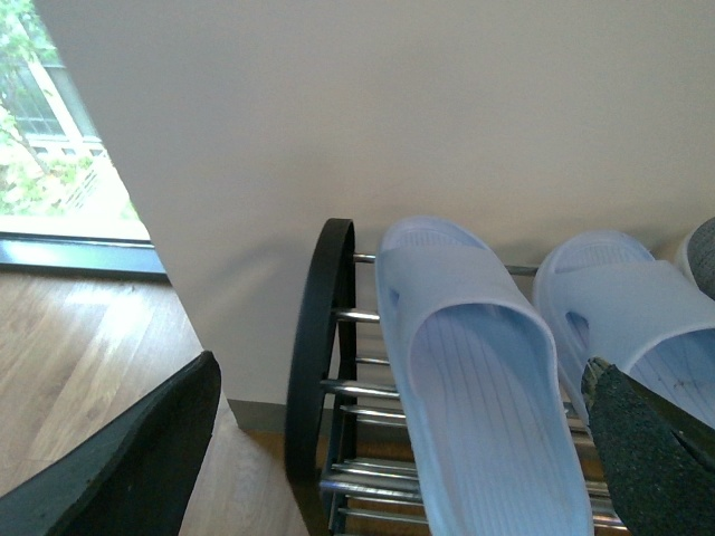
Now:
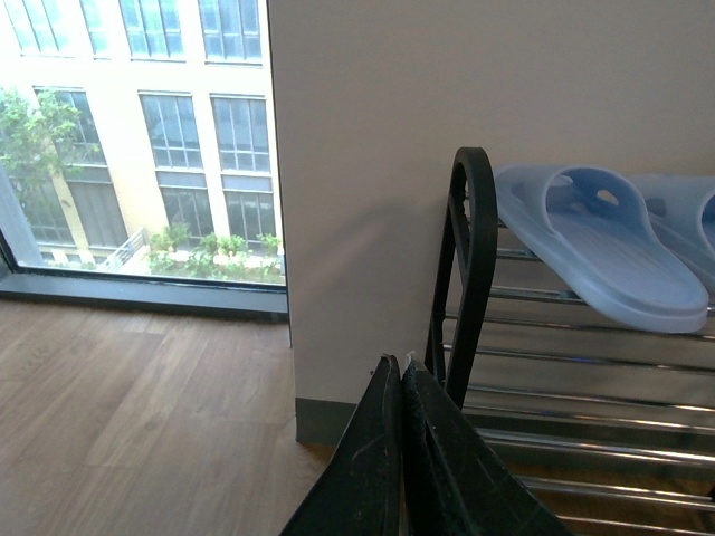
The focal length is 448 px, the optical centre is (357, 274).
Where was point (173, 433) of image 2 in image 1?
hidden
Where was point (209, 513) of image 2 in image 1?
hidden
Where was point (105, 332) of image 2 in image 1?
[46, 303]
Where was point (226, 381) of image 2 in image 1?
[170, 359]
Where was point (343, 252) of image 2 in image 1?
[237, 289]
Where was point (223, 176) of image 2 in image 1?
hidden
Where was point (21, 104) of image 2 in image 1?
out of view
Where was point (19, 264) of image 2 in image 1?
out of view
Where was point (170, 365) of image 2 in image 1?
[113, 342]
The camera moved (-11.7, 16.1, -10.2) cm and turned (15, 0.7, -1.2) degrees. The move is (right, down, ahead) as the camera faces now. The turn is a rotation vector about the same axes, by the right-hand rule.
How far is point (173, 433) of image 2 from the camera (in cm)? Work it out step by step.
Same point in image 1: hidden, so can't triangulate
Estimated depth ≈ 77.9 cm
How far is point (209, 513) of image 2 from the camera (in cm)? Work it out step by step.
Same point in image 1: hidden, so can't triangulate
Estimated depth ≈ 66.5 cm
